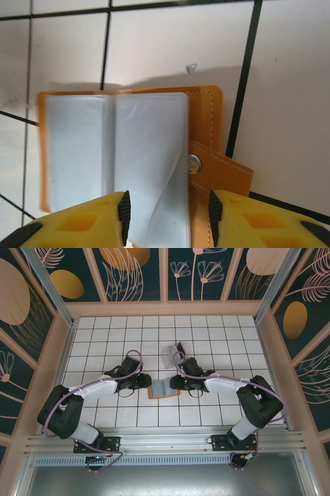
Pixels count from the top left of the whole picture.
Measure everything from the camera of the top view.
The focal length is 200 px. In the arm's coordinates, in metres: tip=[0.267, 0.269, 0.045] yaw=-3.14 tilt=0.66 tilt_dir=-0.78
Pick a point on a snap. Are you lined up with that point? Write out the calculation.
Snap: at (195, 164)
Where the gripper would land, going straight down: (177, 195)
Gap right in the image ≈ 0.009 m
Gap up in the image ≈ 0.016 m
Image right, in the arm's axes = (cos(yaw), sin(yaw)) = (cos(-3.14), sin(-3.14)) = (-1.000, -0.002)
Image up, in the arm's axes = (-sin(yaw), cos(yaw)) = (0.002, -1.000)
Move = gap right × image right + gap up × image up = 0.009 × (-1.000, -0.002) + 0.016 × (0.002, -1.000) = (-0.009, -0.016) m
Goal = tip + move = (0.267, 0.269) + (-0.009, -0.016) = (0.258, 0.253) m
Length of the move = √((-0.009)² + (-0.016)²) = 0.018 m
Lined up (within 0.02 m)? 0.018 < 0.02, so yes
